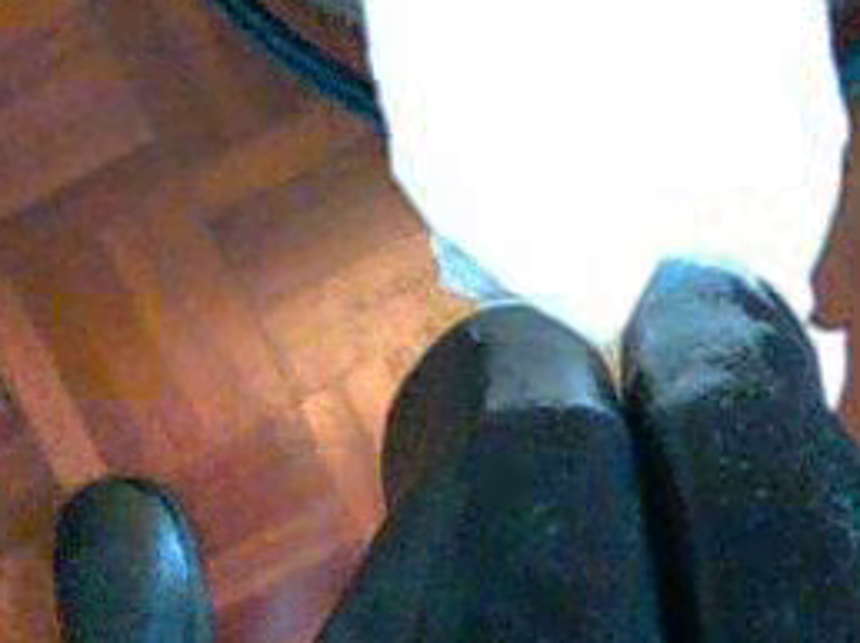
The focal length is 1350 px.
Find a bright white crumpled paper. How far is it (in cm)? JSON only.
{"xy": [581, 4], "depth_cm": 10.7}
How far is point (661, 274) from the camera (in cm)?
9.5
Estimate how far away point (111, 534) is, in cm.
63.5
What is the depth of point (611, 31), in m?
0.107
